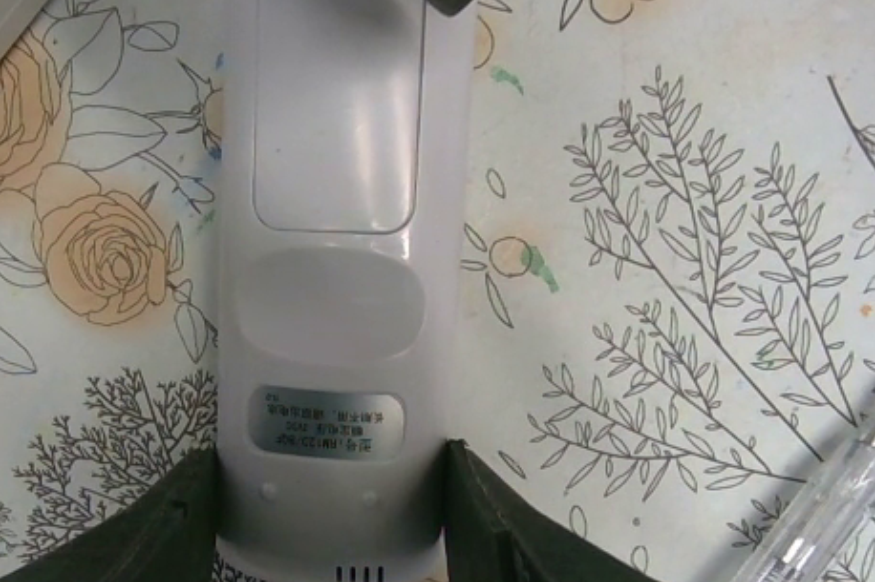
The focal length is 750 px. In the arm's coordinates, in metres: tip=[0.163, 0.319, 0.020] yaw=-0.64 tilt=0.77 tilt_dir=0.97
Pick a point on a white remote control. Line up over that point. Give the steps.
White remote control: at (346, 75)
Going straight down, the gripper lands at: (333, 467)
Error right in the image ≈ 0.004 m
Error up in the image ≈ 0.070 m
Image right, in the arm's axes = (cos(yaw), sin(yaw)) = (cos(-0.64), sin(-0.64)) = (0.802, -0.597)
Image up, in the arm's axes = (-sin(yaw), cos(yaw)) = (0.597, 0.802)
Move = error right × image right + error up × image up = 0.004 × (0.802, -0.597) + 0.070 × (0.597, 0.802) = (0.045, 0.054) m
Target = tip + move = (0.163, 0.319) + (0.045, 0.054) = (0.208, 0.373) m
Distance to move = √(0.045² + 0.054²) = 0.070 m
Lined up before the move (within 0.02 m)? 0.070 ≥ 0.02, so no
